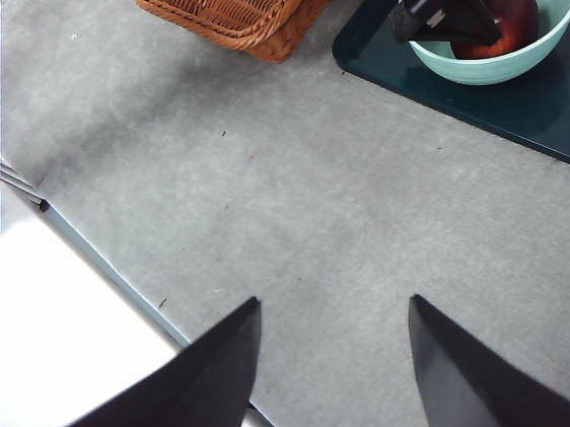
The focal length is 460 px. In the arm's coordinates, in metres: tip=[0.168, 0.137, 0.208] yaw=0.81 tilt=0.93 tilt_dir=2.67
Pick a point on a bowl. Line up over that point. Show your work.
Bowl: at (507, 61)
Spot straight below the gripper: (441, 390)
Gap right in the picture ≈ 0.071 m
Gap up in the picture ≈ 0.186 m
Picture right, in the arm's axes = (cos(yaw), sin(yaw)) = (cos(0.81), sin(0.81)) = (0.689, 0.724)
Picture up, in the arm's axes = (-sin(yaw), cos(yaw)) = (-0.724, 0.689)
Move = gap right * picture right + gap up * picture up = 0.071 * (0.689, 0.724) + 0.186 * (-0.724, 0.689) = (-0.086, 0.180) m
New position = tip + move = (0.168, 0.137) + (-0.086, 0.180) = (0.082, 0.317) m
Length of the move = sqrt((-0.086)^2 + 0.180^2) = 0.199 m
Lined up before moving (within 0.02 m)? 0.199 >= 0.02, so no
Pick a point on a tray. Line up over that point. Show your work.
Tray: at (568, 112)
Spot straight below the gripper: (441, 390)
Gap right in the picture ≈ 0.108 m
Gap up in the picture ≈ 0.176 m
Picture right, in the arm's axes = (cos(yaw), sin(yaw)) = (cos(0.81), sin(0.81)) = (0.689, 0.724)
Picture up, in the arm's axes = (-sin(yaw), cos(yaw)) = (-0.724, 0.689)
Move = gap right * picture right + gap up * picture up = 0.108 * (0.689, 0.724) + 0.176 * (-0.724, 0.689) = (-0.053, 0.199) m
New position = tip + move = (0.168, 0.137) + (-0.053, 0.199) = (0.115, 0.336) m
Length of the move = sqrt((-0.053)^2 + 0.199^2) = 0.206 m
Lined up before moving (within 0.02 m)? 0.206 >= 0.02, so no
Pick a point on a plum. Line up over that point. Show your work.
Plum: at (512, 15)
Spot straight below the gripper: (441, 390)
Gap right in the picture ≈ 0.081 m
Gap up in the picture ≈ 0.226 m
Picture right, in the arm's axes = (cos(yaw), sin(yaw)) = (cos(0.81), sin(0.81)) = (0.689, 0.724)
Picture up, in the arm's axes = (-sin(yaw), cos(yaw)) = (-0.724, 0.689)
Move = gap right * picture right + gap up * picture up = 0.081 * (0.689, 0.724) + 0.226 * (-0.724, 0.689) = (-0.108, 0.214) m
New position = tip + move = (0.168, 0.137) + (-0.108, 0.214) = (0.060, 0.351) m
Length of the move = sqrt((-0.108)^2 + 0.214^2) = 0.240 m
Lined up before moving (within 0.02 m)? 0.240 >= 0.02, so no
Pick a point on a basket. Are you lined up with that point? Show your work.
Basket: at (234, 1)
Spot straight below the gripper: (441, 390)
Gap right in the picture ≈ -0.167 m
Gap up in the picture ≈ 0.380 m
Picture right, in the arm's axes = (cos(yaw), sin(yaw)) = (cos(0.81), sin(0.81)) = (0.689, 0.724)
Picture up, in the arm's axes = (-sin(yaw), cos(yaw)) = (-0.724, 0.689)
Move = gap right * picture right + gap up * picture up = -0.167 * (0.689, 0.724) + 0.380 * (-0.724, 0.689) = (-0.390, 0.141) m
New position = tip + move = (0.168, 0.137) + (-0.390, 0.141) = (-0.222, 0.278) m
Length of the move = sqrt((-0.390)^2 + 0.141^2) = 0.415 m
Lined up (within 0.02 m)? 0.415 >= 0.02, so no
